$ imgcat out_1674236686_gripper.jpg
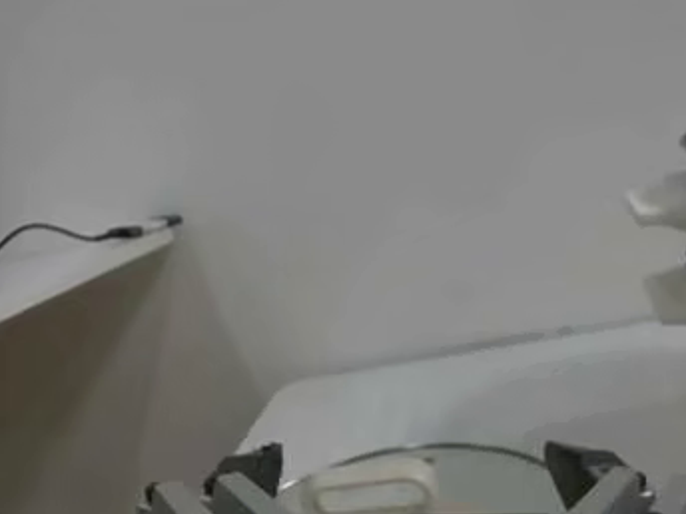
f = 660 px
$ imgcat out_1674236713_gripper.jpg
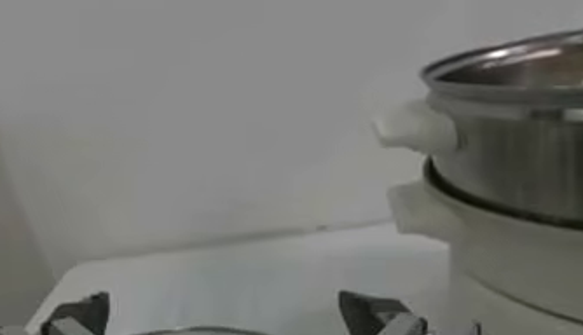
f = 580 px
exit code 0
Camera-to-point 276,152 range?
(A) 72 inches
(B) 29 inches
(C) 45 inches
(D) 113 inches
B
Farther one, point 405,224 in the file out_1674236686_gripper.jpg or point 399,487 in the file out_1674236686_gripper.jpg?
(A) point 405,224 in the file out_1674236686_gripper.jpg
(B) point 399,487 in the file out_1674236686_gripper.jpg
A
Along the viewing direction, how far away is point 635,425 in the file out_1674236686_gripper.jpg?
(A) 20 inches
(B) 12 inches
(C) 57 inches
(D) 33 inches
A
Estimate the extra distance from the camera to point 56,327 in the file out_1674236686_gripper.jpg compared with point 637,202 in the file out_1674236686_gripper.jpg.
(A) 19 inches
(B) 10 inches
A
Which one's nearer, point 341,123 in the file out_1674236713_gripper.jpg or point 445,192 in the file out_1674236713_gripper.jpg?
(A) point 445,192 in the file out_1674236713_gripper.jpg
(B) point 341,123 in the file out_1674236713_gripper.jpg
A
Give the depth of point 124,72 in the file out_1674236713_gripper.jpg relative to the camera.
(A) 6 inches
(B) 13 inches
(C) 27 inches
C
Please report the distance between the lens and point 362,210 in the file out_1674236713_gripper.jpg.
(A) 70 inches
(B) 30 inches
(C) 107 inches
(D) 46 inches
B
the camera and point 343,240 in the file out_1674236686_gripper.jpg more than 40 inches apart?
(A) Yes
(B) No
B
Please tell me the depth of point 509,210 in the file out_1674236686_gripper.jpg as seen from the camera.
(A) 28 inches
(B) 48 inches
A
